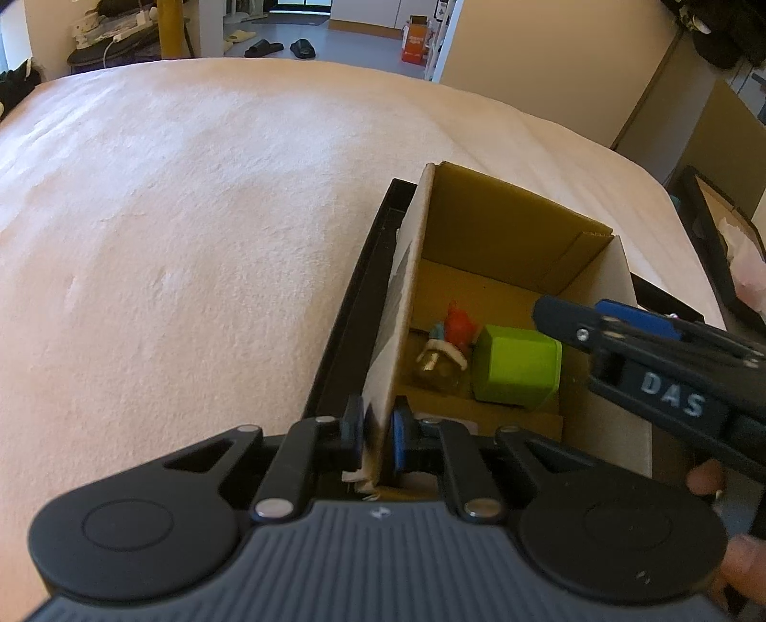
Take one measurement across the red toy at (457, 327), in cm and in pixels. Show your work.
Physical size ~ 2.2 cm
Edge pixels: (443, 322), (474, 333)
Size in pixels = sqrt((474 - 443)**2 + (333 - 322)**2) = 33 px
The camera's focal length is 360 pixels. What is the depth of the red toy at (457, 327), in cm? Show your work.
Depth = focal length * physical size / size in pixels = 360 * 2.2 / 33 = 24.0 cm
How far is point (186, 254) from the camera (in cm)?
25.8
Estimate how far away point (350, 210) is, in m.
0.312
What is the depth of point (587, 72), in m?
1.020
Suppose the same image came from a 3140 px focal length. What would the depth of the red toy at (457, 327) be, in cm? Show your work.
Depth = focal length * physical size / size in pixels = 3140 * 2.2 / 33 = 209.3 cm
